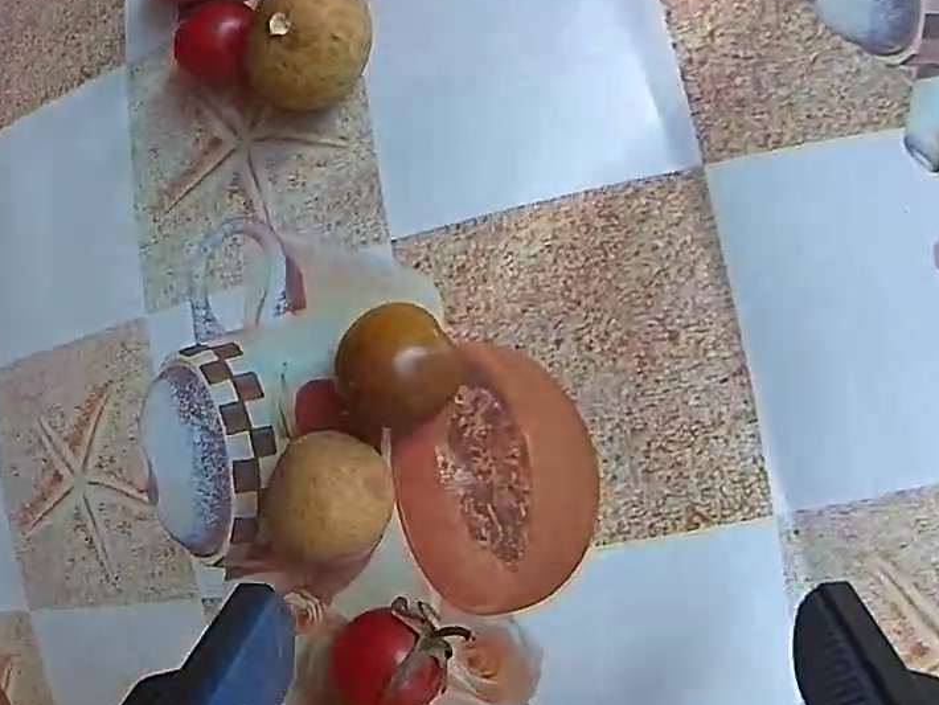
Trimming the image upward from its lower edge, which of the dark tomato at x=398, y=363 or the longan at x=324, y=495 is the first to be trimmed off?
the longan

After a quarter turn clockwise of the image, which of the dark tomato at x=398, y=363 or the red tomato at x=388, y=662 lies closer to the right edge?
the dark tomato

